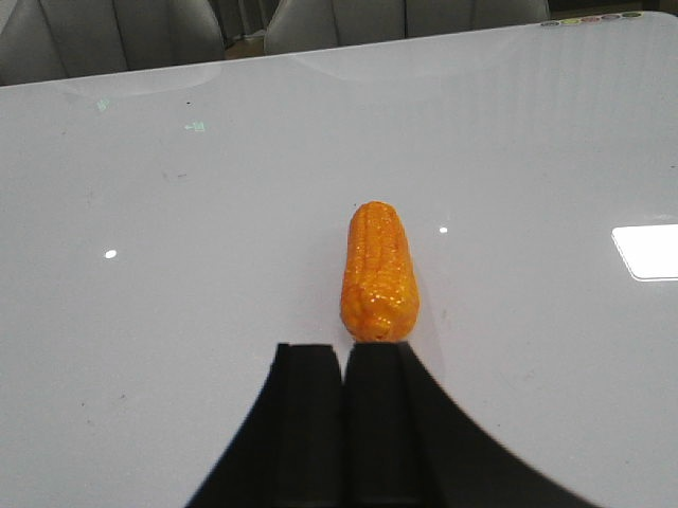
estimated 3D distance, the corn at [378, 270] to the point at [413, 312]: 0.032 m.
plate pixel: Not found.
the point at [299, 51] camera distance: 0.907 m.
